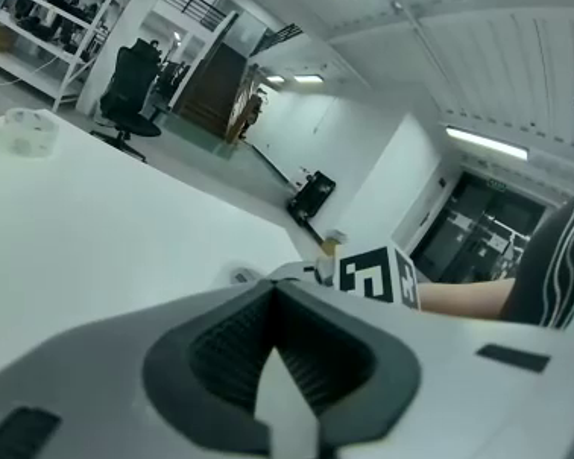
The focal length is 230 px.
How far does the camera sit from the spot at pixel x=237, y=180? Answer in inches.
127.4 inches
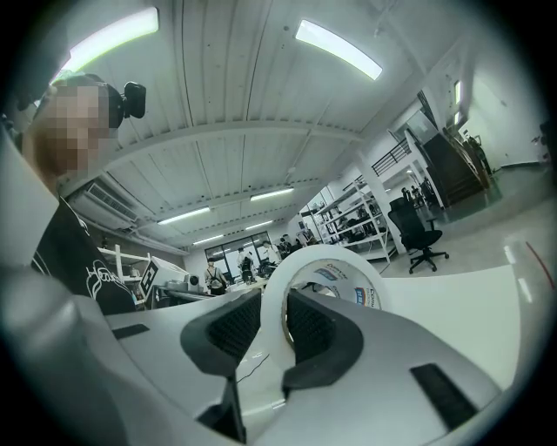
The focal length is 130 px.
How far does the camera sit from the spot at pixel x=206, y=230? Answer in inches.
169.1 inches
